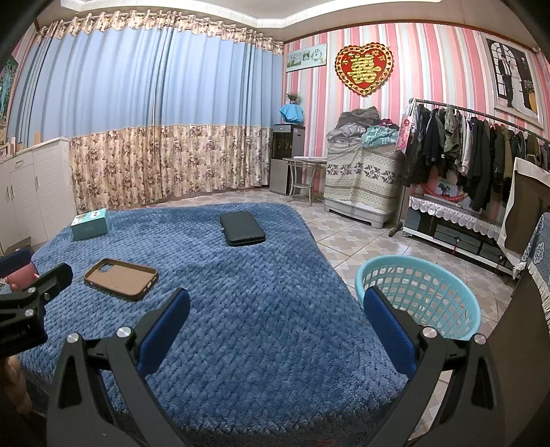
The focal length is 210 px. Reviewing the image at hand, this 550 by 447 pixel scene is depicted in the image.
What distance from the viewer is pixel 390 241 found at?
5.506 feet

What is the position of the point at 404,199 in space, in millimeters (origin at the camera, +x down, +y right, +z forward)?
(-280, 1340, 1918)

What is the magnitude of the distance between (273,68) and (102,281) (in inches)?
139.45

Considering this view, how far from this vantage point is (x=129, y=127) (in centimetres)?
174.6

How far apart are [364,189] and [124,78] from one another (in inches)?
115.02

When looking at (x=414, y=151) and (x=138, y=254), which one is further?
(x=414, y=151)

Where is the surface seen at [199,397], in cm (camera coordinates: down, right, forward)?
(15.7, -7.0, 13.7)

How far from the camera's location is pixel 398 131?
155.1 centimetres

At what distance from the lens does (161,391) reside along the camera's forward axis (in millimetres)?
132

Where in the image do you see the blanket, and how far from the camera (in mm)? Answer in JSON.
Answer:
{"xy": [240, 326], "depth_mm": 229}

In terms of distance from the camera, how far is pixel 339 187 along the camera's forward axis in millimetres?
2152

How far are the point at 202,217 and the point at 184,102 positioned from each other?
7.680ft

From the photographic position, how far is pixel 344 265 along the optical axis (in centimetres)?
130.7

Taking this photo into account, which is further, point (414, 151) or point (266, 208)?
point (414, 151)

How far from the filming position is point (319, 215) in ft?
7.276

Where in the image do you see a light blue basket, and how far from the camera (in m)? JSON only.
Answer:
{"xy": [446, 292], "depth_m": 0.316}

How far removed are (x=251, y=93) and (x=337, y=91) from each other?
1218mm

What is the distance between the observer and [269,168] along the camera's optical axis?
10.391 feet

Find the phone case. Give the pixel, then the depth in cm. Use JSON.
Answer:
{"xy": [120, 277], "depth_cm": 27.4}

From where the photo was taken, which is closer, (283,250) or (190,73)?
(283,250)
